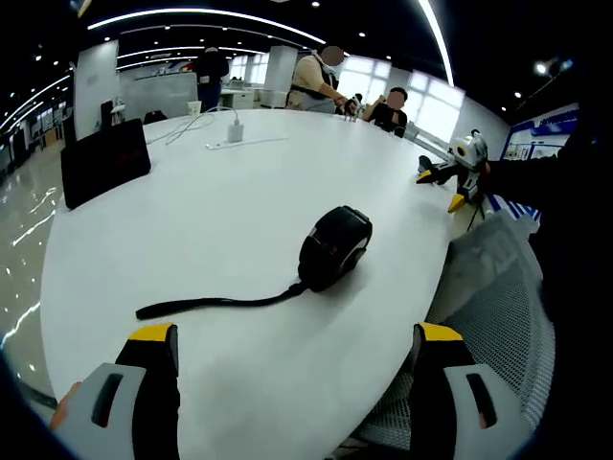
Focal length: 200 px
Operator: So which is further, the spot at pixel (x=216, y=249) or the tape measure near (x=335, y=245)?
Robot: The spot at pixel (x=216, y=249).
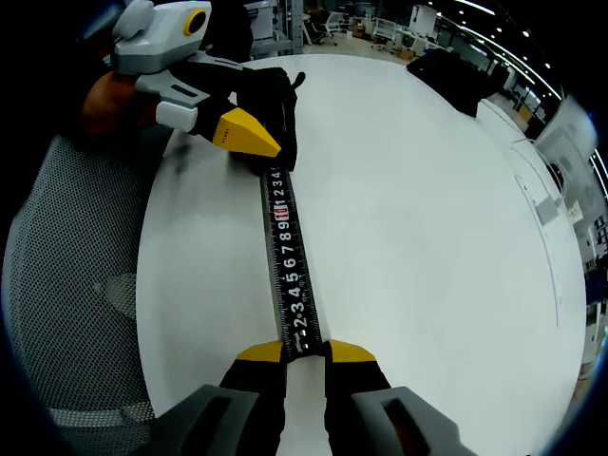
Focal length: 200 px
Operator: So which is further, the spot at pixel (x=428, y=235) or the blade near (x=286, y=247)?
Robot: The spot at pixel (x=428, y=235).
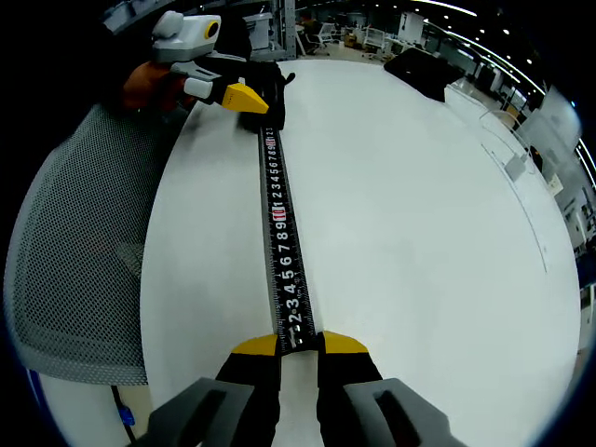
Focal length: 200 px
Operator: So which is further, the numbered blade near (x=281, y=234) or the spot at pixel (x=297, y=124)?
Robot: The spot at pixel (x=297, y=124).
